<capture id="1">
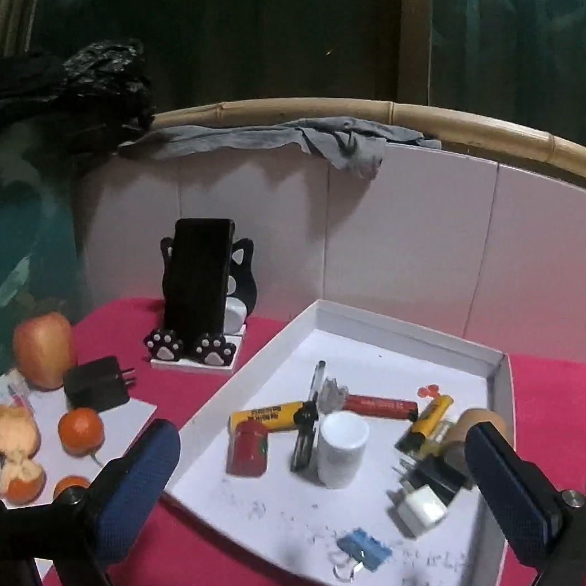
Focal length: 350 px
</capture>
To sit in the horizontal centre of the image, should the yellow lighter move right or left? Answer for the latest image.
Left.
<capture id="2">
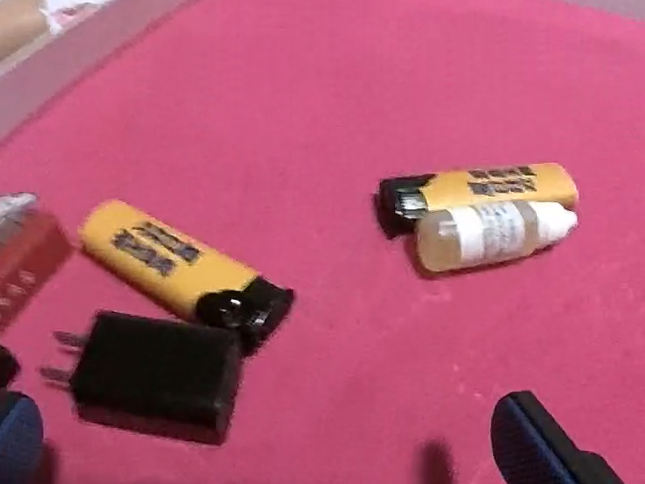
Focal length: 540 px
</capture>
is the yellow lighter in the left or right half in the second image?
Left.
